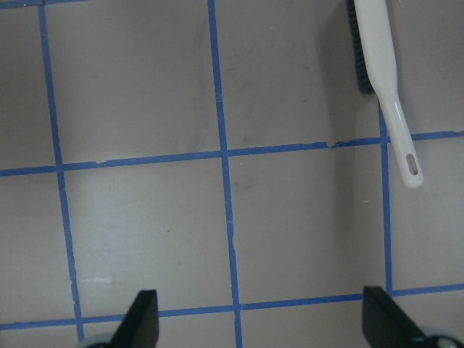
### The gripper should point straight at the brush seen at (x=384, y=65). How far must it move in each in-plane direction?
right by 18.6 centimeters, up by 17.5 centimeters

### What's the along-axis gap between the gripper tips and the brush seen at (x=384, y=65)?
29.7 centimeters

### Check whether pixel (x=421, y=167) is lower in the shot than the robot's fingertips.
no

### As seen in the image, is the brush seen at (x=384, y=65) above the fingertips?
yes

